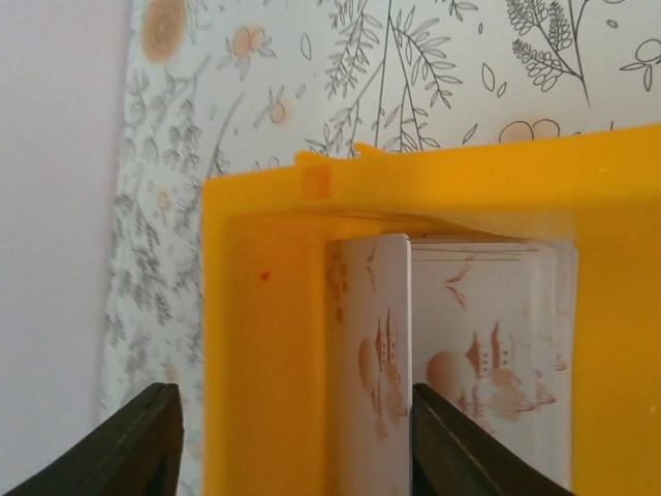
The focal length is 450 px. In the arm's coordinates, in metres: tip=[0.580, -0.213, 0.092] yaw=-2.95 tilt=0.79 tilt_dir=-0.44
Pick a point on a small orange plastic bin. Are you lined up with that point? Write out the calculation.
Small orange plastic bin: pixel (614, 190)
Where the gripper would land if it went straight down: (353, 380)
Gap right in the picture ≈ 0.057 m
Gap up in the picture ≈ 0.042 m
Picture right, in the arm's axes = (cos(yaw), sin(yaw)) = (cos(-2.95), sin(-2.95)) = (-0.982, -0.190)
Picture up, in the arm's axes = (-sin(yaw), cos(yaw)) = (0.190, -0.982)
Move = gap right × picture right + gap up × picture up = 0.057 × (-0.982, -0.190) + 0.042 × (0.190, -0.982) = (-0.048, -0.052) m
New position = tip + move = (0.580, -0.213) + (-0.048, -0.052) = (0.532, -0.265) m
Length of the move = √((-0.048)² + (-0.052)²) = 0.071 m
Lined up (within 0.02 m)? 0.071 ≥ 0.02, so no
